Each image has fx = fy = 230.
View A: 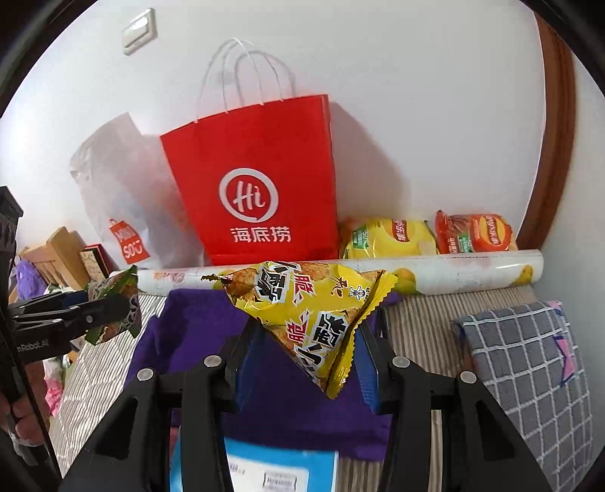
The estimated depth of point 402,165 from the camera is 0.36 m.
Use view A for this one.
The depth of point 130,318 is 0.14 m.
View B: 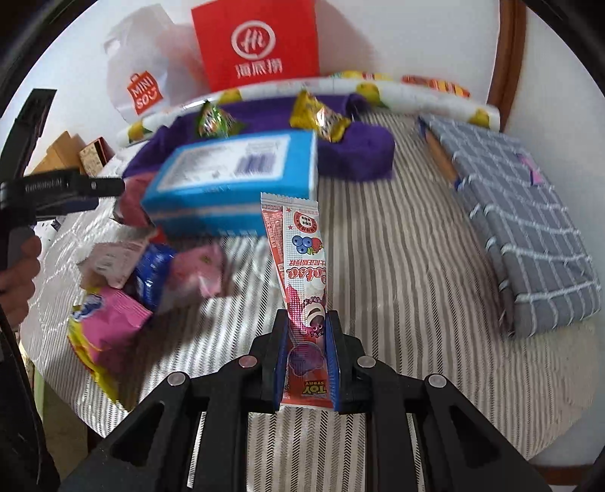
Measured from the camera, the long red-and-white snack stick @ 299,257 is 0.12 m away.
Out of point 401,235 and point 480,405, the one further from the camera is point 401,235.
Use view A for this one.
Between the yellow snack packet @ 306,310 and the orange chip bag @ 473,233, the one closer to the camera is the yellow snack packet.
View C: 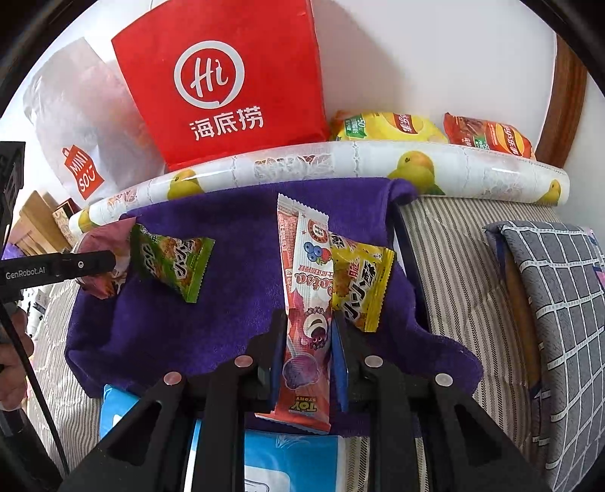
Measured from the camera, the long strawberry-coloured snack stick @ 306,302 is 0.11 m away.
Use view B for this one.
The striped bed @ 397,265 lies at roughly 0.18 m from the camera.
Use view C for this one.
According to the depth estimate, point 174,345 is 0.17 m from the camera.
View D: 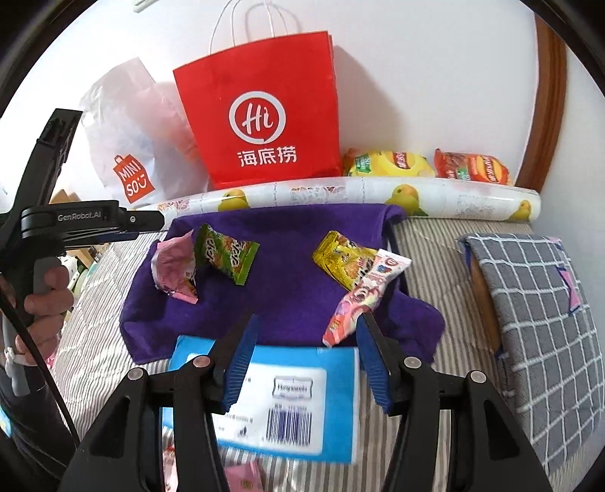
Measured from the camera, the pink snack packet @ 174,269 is 0.26 m away.
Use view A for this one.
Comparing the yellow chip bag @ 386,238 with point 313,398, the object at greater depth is the yellow chip bag @ 386,238.
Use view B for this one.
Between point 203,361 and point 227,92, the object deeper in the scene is point 227,92.
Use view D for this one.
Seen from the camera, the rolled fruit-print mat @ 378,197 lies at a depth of 0.30 m.
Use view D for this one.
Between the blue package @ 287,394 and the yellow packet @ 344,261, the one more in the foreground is the blue package.
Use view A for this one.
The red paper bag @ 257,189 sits 0.29 m from the camera.
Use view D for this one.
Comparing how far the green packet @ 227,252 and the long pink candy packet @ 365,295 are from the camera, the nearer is the long pink candy packet.
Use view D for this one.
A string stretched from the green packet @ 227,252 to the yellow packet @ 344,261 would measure 0.14 m.
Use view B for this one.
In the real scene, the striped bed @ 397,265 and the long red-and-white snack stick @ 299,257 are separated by 0.10 m, point to point.
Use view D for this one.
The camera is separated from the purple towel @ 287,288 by 0.27 m.
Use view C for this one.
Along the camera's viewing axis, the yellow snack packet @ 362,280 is 0.15 m out.
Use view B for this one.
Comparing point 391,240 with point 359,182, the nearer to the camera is point 391,240.
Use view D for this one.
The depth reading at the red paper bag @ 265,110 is 0.27 m.
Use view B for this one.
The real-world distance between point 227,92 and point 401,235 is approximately 0.40 m.
